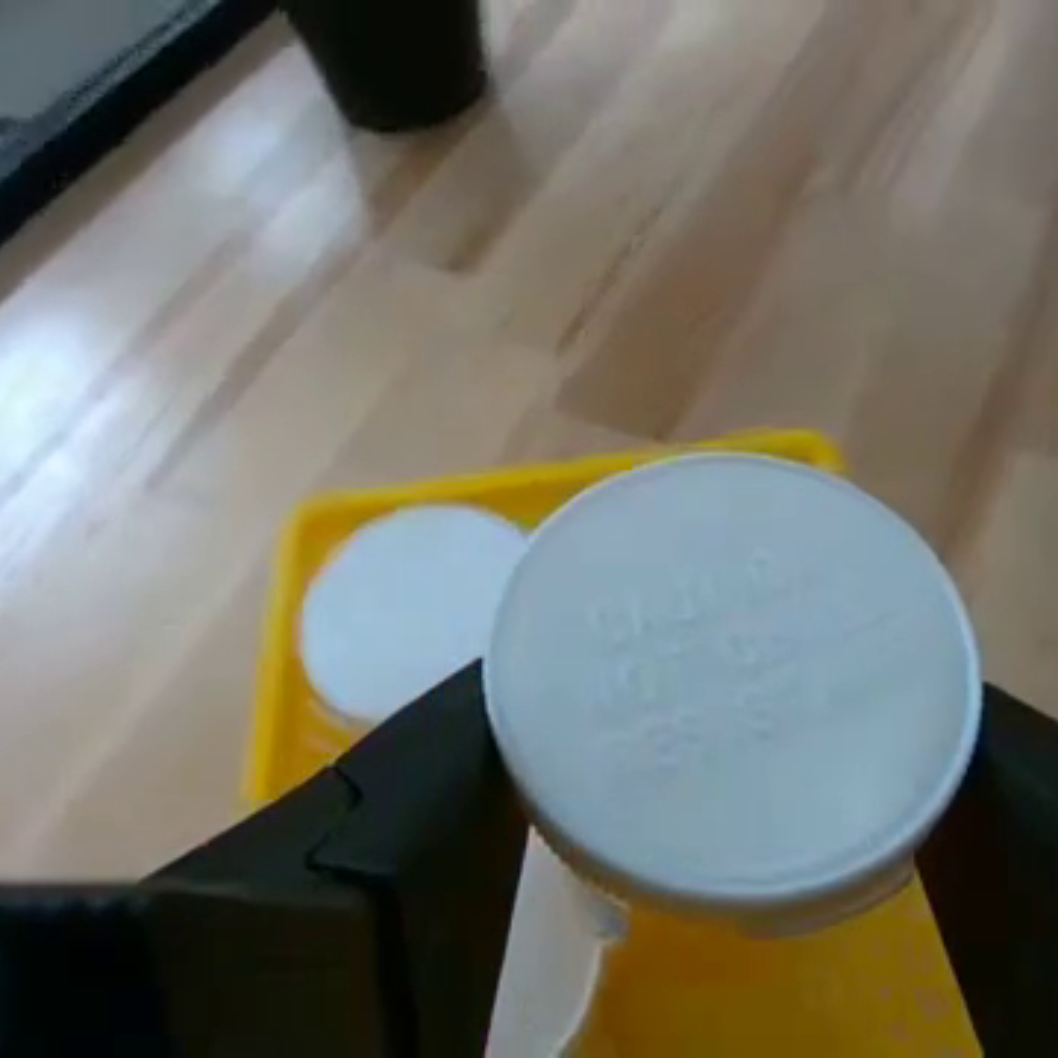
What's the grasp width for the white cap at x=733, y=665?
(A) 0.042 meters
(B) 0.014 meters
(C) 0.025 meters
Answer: A
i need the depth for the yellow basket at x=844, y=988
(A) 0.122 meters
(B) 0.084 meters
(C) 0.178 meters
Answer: C
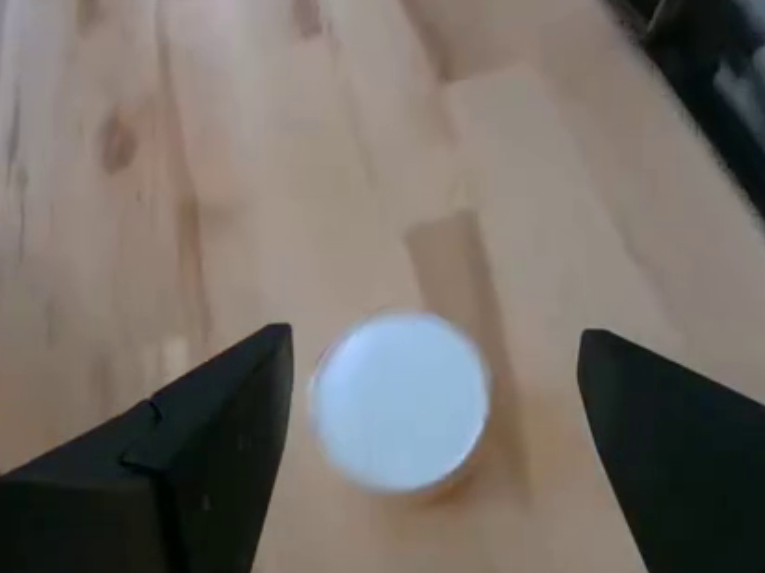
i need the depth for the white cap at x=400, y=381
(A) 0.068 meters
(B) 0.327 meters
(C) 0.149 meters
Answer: C
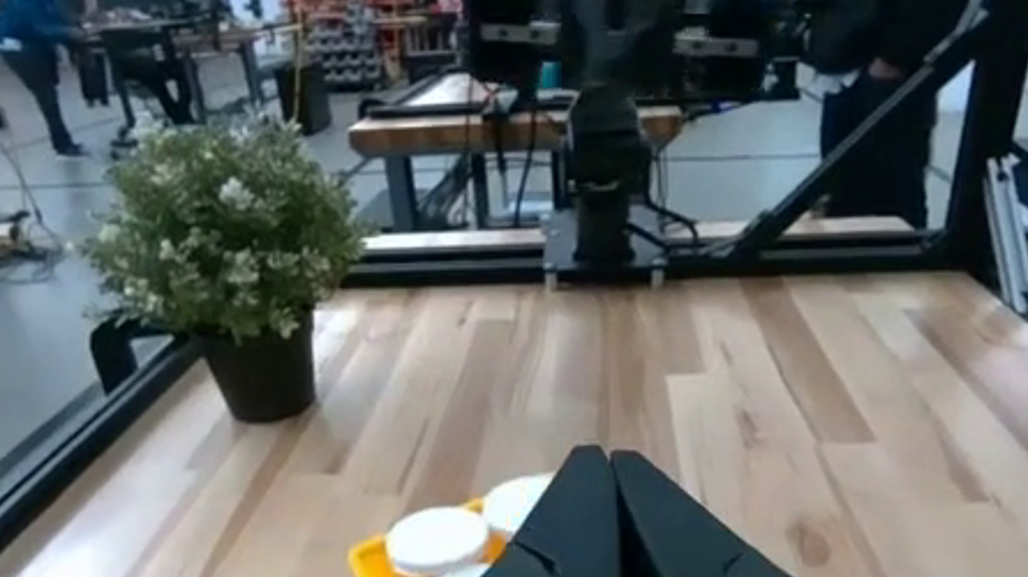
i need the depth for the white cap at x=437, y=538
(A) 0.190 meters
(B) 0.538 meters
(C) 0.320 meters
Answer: C
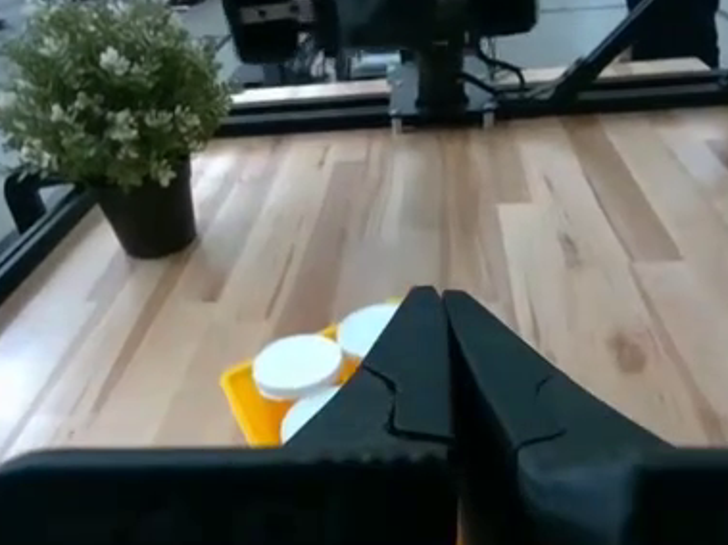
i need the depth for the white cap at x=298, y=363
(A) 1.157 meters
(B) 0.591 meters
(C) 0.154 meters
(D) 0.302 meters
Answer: D
